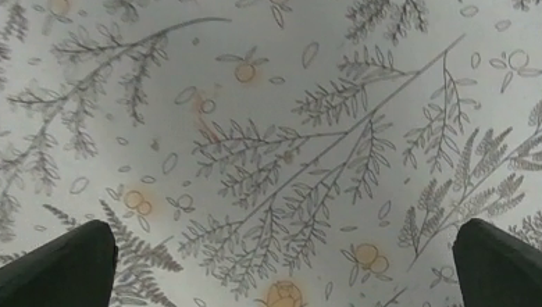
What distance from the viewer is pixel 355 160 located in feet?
0.87

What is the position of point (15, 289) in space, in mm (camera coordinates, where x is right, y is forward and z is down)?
(-42, 99, 22)

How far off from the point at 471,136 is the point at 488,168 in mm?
16

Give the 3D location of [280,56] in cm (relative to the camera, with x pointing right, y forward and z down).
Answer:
(0.4, 26.2, -4.2)

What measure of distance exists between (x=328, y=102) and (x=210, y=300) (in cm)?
10.8

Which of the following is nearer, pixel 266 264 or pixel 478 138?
pixel 478 138

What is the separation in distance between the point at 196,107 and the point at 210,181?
0.111ft

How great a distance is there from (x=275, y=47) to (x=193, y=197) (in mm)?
77

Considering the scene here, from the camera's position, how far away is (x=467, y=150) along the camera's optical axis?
25.7 centimetres

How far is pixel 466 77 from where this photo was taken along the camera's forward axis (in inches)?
9.96

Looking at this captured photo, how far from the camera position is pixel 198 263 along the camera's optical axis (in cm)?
28.0

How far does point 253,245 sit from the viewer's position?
0.28 metres

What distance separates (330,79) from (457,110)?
0.185 ft

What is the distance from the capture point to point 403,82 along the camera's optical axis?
257 millimetres

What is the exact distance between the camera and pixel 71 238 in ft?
0.42

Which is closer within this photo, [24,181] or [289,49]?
[289,49]

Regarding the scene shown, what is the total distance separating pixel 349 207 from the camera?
26.7 centimetres

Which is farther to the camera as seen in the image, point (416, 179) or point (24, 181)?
point (24, 181)

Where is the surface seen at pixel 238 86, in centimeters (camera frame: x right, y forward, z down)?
(-1.4, 26.6, -2.9)

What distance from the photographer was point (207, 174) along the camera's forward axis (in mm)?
273
